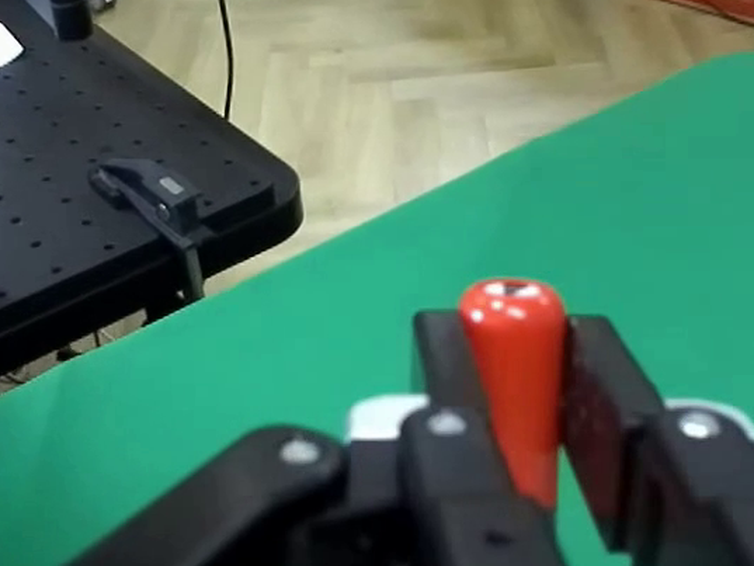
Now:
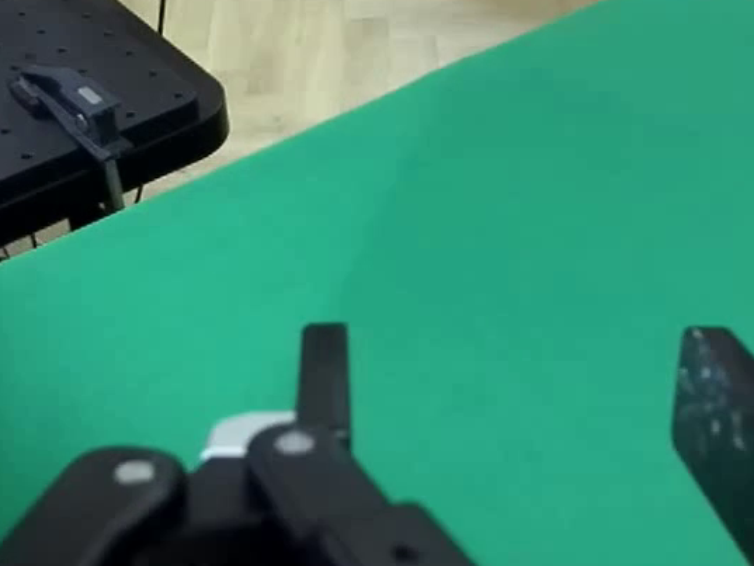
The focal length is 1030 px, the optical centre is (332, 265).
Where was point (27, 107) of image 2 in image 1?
[107, 198]
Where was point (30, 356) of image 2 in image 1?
[122, 446]
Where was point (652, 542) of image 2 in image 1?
out of view
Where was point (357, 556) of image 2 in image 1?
on the gripper
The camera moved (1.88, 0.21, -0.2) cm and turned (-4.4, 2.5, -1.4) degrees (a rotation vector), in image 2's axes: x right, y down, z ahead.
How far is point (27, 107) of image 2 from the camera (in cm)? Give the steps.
Match in image 1: (107, 198)
Lens distortion: small
Corrected for the turn = (107, 198) rotated by (4.4, -2.5, 1.4) degrees = (60, 111)
Shift in x = 60 - 27 = 33 px
Pixels from centre = 60 - 332 = -272 px
Depth = (focal length * move right - pixels from centre * move ahead) / shift = (1030 * 1.88 - (-272) * (-0.2)) / 33 = (1936.4 - 54.4) / 33 = 1882 / 33 = 57.0 cm
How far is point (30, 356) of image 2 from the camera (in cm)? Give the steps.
Match in image 1: (122, 446)
Lens distortion: small
Corrected for the turn = (122, 446) rotated by (4.4, -2.5, 1.4) degrees = (74, 361)
Shift in x = 74 - 30 = 44 px
Pixels from centre = 74 - 332 = -258 px
Depth = (focal length * move right - pixels from centre * move ahead) / shift = (1030 * 1.88 - (-258) * (-0.2)) / 44 = (1936.4 - 51.6) / 44 = 1884.8 / 44 = 42.8 cm
